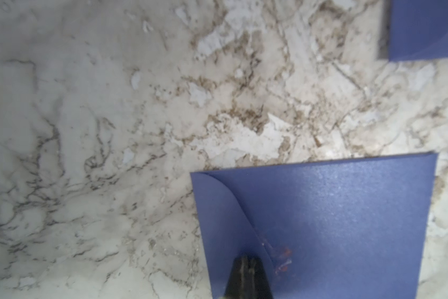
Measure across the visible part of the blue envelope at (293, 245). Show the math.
Physical size ≈ 10.2 cm
Edge pixels: (205, 252), (424, 235)
Size in pixels = √((424 − 205)² + (252 − 235)²) = 220 px
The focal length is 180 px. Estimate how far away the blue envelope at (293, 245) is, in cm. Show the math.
Depth = focal length × physical size / size in pixels = 180 × 10.2 / 220 = 8.3 cm
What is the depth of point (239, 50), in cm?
6.8
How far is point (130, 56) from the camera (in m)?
0.071
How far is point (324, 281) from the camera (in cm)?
9.2
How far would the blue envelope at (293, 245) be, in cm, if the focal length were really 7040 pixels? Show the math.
Depth = focal length × physical size / size in pixels = 7040 × 10.2 / 220 = 326.4 cm
